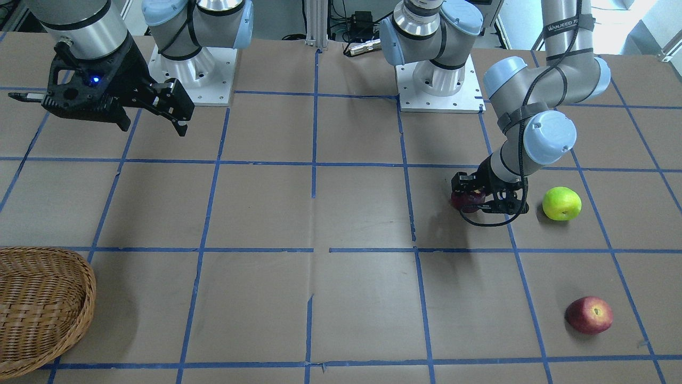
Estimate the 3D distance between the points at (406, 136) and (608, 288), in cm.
59.8
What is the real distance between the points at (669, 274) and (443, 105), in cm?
68.3
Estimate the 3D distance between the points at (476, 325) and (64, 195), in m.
1.000
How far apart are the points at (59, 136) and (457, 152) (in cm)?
106.3
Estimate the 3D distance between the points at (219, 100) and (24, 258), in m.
0.579
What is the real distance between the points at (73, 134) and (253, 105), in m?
0.476
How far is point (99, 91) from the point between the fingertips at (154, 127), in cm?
17.6
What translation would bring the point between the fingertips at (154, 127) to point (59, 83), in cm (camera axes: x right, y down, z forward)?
-1.8, -1.8, -17.4
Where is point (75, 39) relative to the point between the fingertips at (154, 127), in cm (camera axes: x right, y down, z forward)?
1.2, -5.9, -19.1
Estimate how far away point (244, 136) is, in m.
1.006
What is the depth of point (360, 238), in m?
0.870
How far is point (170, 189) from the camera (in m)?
0.912
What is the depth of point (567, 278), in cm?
85.1
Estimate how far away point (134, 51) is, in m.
0.458
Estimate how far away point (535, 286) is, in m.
0.833
